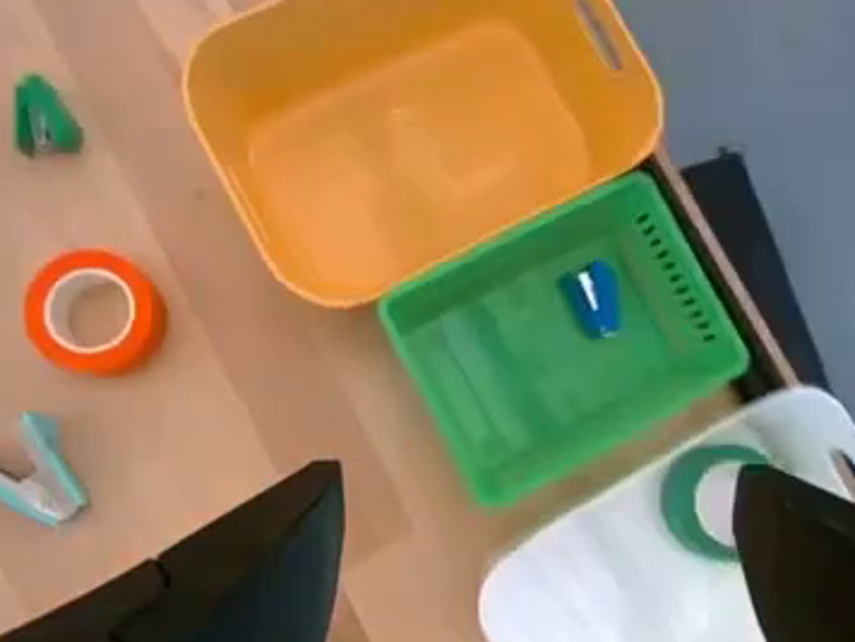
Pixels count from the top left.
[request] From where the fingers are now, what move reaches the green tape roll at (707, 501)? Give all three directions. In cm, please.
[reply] Right: 10.9 centimetres; down: 15.2 centimetres; forward: 25.7 centimetres
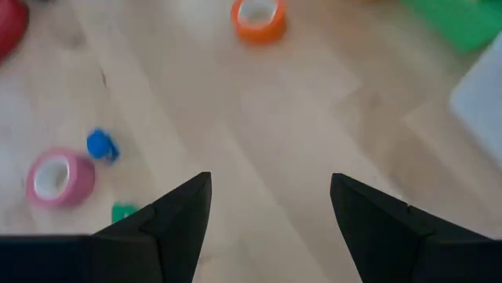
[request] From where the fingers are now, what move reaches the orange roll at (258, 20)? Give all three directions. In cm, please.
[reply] Left: 0.1 centimetres; up: 8.3 centimetres; forward: 22.6 centimetres
